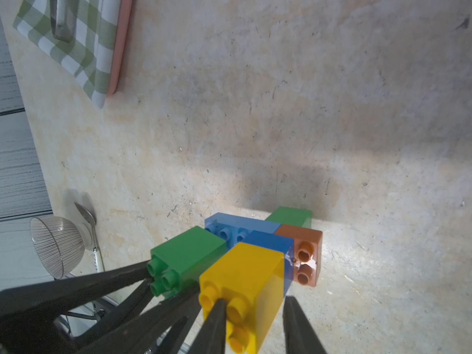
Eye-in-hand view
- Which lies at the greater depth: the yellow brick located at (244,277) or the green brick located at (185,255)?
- the green brick
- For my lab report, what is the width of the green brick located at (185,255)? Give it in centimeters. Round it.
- around 3 centimeters
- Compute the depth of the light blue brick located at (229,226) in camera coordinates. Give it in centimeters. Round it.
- around 14 centimeters
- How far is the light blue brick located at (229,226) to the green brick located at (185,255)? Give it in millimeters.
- around 35 millimeters
